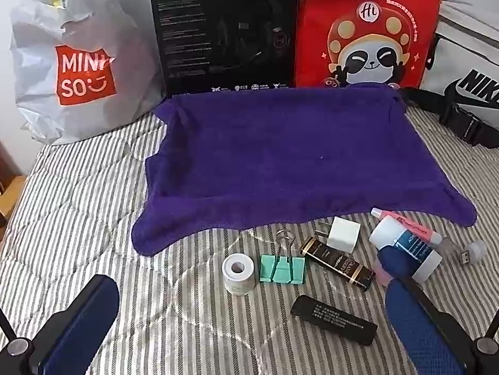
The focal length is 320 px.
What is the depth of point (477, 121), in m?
0.409
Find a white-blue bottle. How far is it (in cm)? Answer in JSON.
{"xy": [406, 248], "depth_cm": 27.9}
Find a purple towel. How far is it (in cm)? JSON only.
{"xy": [289, 158], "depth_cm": 40.7}
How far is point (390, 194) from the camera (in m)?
0.329
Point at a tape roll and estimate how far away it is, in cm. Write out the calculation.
Location: (238, 274)
Edges: (221, 276), (256, 272)
Span in pixels = sqrt((256 - 221)^2 + (276 - 272)^2) = 35 px
Physical span: about 3.1 cm
Distance from the camera = focal length * physical span / span in pixels = 320 * 3.1 / 35 = 28.3 cm
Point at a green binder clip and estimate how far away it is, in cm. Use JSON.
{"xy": [283, 266], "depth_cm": 29.5}
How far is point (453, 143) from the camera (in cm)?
43.6
